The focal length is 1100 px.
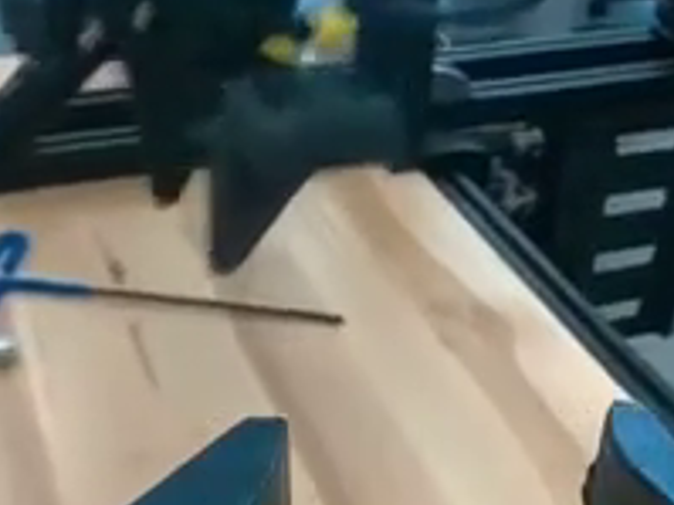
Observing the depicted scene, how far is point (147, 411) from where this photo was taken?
1.404 ft

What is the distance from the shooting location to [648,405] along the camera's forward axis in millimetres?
443

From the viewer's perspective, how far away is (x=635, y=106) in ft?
2.225

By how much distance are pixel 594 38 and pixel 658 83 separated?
0.059 meters

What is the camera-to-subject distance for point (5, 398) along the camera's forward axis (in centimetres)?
43.1

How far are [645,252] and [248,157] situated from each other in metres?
0.445

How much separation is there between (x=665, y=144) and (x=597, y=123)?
5.4cm

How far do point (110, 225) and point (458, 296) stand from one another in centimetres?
17.6

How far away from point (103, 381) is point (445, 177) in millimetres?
239

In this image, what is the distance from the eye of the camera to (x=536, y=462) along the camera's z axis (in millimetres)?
411

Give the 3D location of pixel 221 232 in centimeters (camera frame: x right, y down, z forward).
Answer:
(-4.4, -0.8, 42.4)

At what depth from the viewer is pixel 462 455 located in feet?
1.355

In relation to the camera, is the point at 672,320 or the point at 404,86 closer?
the point at 404,86

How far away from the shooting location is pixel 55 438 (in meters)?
0.413

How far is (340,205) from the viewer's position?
57.0 centimetres

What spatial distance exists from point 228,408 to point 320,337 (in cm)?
6.0

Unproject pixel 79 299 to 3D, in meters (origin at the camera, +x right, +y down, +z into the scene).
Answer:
(-0.114, 0.021, 0.489)

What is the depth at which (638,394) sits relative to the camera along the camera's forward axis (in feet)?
1.466

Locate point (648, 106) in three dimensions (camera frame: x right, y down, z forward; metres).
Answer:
(0.193, -0.090, 0.681)
